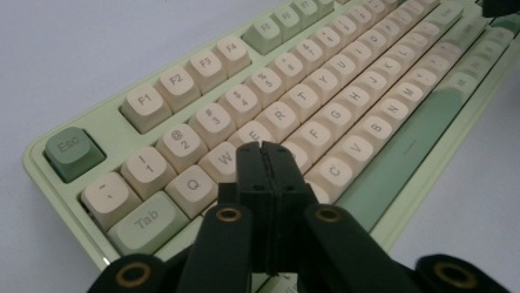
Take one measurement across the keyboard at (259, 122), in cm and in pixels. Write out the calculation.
Physical size ≈ 24.4 cm
Endpoints: (38, 138), (483, 107)
Size in pixels = sqrt((483 - 38)^2 + (138 - 107)^2) = 446 px
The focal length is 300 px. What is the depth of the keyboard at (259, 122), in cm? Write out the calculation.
Depth = focal length * physical size / size in pixels = 300 * 24.4 / 446 = 16.4 cm
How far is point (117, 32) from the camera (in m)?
0.220
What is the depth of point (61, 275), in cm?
13.1
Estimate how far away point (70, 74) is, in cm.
19.4
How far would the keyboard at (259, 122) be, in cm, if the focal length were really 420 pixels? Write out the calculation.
Depth = focal length * physical size / size in pixels = 420 * 24.4 / 446 = 23.0 cm
